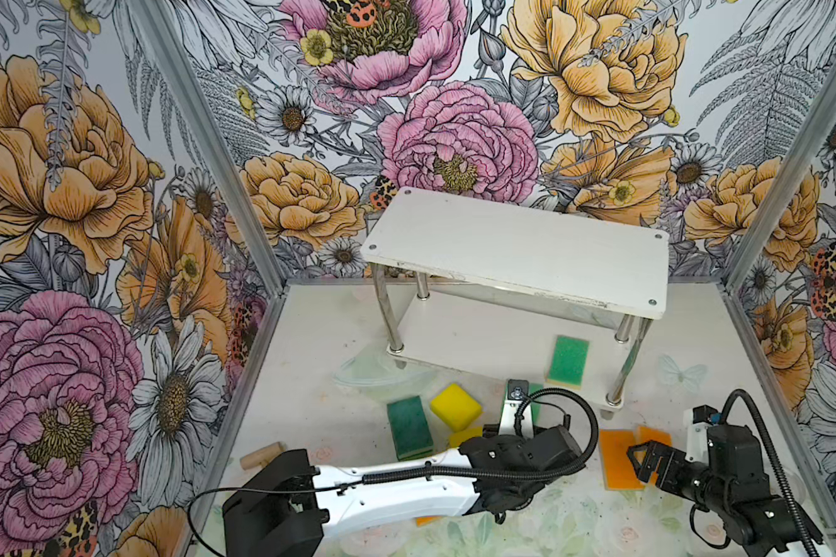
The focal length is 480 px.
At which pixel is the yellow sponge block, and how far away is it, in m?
(459, 411), 0.992 m
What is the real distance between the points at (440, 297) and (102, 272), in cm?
62.5
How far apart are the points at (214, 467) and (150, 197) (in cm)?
53.1
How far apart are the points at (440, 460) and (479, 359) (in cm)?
47.6
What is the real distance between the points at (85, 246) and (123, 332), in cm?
14.3
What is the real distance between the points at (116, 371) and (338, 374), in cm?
40.9
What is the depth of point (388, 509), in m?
0.483
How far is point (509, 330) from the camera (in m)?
1.070
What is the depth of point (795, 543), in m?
0.544
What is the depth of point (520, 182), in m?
1.074
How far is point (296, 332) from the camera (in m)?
1.144
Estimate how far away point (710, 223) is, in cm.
116.4
